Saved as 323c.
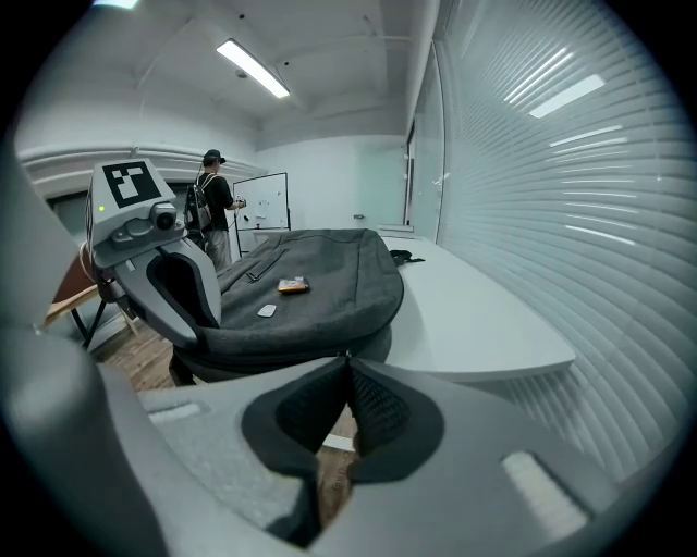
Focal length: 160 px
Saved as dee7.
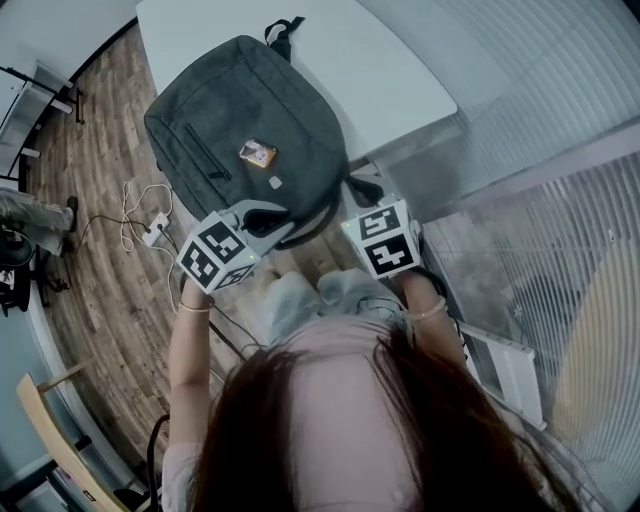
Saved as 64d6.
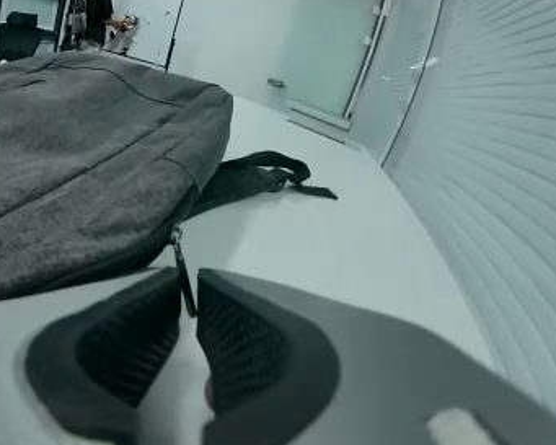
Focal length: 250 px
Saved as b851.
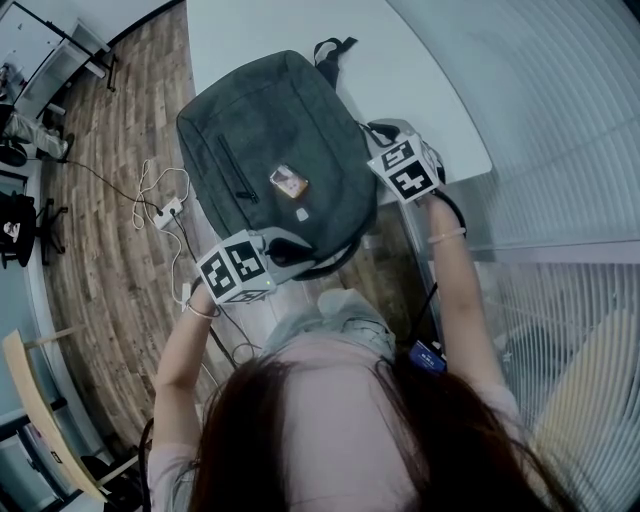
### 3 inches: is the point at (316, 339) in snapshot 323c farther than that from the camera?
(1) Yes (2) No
(1) Yes

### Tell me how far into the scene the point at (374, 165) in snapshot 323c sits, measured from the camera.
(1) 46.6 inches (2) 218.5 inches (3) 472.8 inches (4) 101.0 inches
(4) 101.0 inches

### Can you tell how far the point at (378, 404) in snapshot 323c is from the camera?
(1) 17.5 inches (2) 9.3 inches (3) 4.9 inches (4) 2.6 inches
(4) 2.6 inches

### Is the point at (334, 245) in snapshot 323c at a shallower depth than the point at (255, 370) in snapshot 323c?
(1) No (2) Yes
(1) No

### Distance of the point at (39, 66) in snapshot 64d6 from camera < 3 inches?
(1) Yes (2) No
(2) No

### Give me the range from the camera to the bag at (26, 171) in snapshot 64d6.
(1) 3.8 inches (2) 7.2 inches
(1) 3.8 inches

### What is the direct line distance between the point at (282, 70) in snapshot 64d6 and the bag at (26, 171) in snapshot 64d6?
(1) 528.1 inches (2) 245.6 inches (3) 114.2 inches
(3) 114.2 inches

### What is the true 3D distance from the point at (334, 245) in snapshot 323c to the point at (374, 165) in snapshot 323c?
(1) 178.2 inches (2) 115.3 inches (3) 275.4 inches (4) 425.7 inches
(2) 115.3 inches

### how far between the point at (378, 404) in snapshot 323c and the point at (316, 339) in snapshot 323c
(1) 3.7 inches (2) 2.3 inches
(2) 2.3 inches

